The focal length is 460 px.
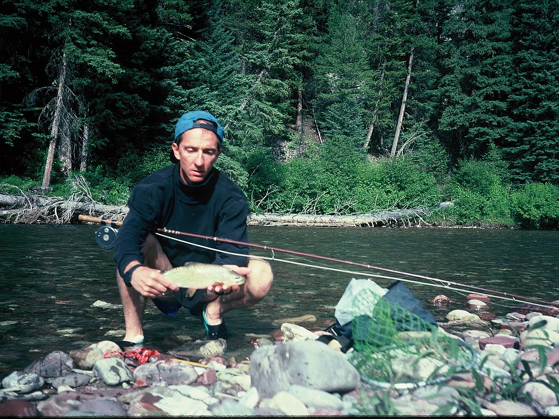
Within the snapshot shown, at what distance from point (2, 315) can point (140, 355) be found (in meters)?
2.16

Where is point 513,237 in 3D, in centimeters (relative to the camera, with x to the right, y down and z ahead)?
(1003, 119, 1948)

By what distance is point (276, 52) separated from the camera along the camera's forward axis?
36.0 meters

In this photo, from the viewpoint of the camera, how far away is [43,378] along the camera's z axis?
3.16 metres

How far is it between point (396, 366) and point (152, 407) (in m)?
1.47

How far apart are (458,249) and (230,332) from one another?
1069cm

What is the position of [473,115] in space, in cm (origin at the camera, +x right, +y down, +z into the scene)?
(1592, -767, 3734)

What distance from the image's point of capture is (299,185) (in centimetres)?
2729

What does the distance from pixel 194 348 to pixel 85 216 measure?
6.49ft

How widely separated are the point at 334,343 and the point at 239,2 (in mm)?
40600

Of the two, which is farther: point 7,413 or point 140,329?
point 140,329

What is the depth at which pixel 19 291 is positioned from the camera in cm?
595

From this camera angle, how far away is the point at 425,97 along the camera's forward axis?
4379 cm

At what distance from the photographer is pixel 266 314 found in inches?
204

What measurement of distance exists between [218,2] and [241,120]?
33.5 ft

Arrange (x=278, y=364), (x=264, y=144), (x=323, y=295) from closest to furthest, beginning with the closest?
(x=278, y=364)
(x=323, y=295)
(x=264, y=144)

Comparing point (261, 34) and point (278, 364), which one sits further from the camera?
point (261, 34)

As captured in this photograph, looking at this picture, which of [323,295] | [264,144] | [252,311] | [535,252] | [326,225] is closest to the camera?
[252,311]

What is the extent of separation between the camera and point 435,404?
2330 mm

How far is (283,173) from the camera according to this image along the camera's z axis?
2750cm

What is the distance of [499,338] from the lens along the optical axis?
4.03m

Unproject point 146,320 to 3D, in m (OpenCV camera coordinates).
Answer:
(-1.39, 1.16, 4.84)

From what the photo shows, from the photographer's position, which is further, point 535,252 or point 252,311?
point 535,252
